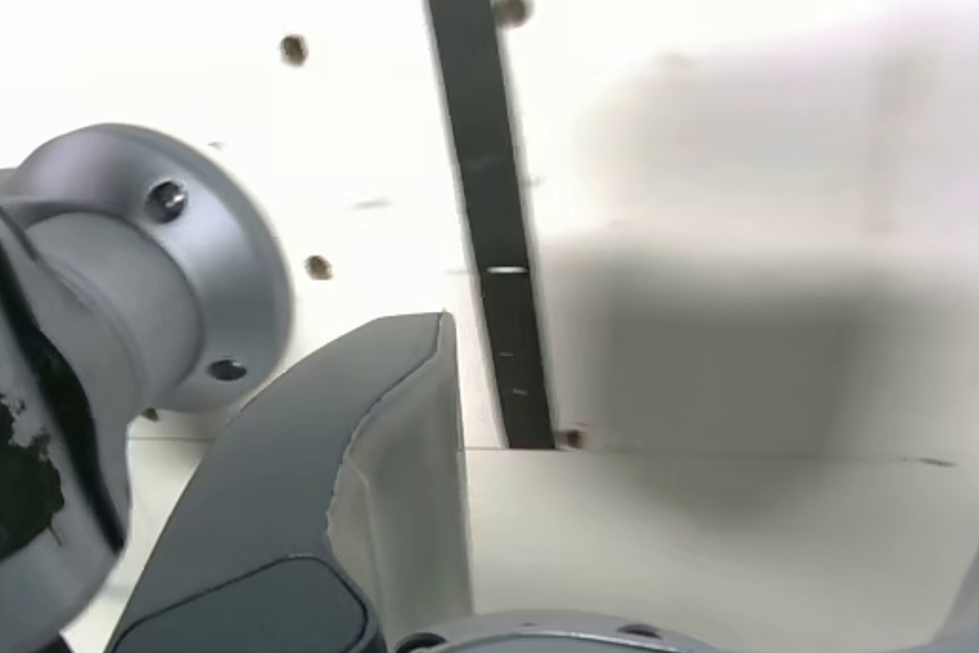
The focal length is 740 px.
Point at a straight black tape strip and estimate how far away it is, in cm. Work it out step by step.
Location: (491, 216)
Edge pixels: (464, 217), (526, 208)
Apparent size = √((526 − 464)² + (217 − 208)²) = 63 px
True size ≈ 1.9 cm
Distance = focal length × true size / apparent size = 740 × 1.9 / 63 = 22.3 cm
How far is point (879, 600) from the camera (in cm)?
25.7
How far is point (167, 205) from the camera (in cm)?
22.8
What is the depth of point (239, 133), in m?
0.226
